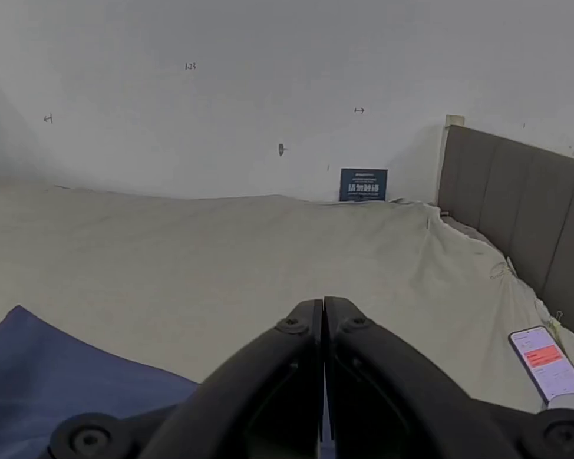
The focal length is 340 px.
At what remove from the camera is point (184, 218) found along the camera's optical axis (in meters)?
0.987

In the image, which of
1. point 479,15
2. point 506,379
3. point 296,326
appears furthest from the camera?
point 479,15

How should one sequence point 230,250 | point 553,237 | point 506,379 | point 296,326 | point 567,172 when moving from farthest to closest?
point 230,250 → point 553,237 → point 567,172 → point 506,379 → point 296,326

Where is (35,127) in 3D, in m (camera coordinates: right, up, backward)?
(-1.092, 0.360, -1.141)

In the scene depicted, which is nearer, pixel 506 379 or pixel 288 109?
pixel 506 379

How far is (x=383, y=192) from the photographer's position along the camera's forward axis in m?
1.239

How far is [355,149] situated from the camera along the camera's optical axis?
3.855 ft

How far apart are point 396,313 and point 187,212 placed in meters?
0.715

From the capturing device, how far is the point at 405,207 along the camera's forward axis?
111.0 centimetres

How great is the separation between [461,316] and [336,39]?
95.5cm

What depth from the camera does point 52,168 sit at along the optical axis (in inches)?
47.57

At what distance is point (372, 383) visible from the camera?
0.075 m

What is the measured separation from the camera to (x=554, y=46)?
0.966m

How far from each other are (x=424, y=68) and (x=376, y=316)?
0.932 meters

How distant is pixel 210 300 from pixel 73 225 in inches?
21.24

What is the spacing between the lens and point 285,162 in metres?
1.195

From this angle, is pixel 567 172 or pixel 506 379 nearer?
pixel 506 379

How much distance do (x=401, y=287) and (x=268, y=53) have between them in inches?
34.20

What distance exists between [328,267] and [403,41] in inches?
33.57

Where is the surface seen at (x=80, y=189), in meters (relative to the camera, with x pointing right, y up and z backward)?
(-0.809, 0.115, -1.159)

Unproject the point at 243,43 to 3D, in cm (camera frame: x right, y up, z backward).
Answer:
(-16.7, 62.9, -102.4)

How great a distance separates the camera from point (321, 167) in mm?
1201

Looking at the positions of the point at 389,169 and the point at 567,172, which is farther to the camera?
the point at 389,169
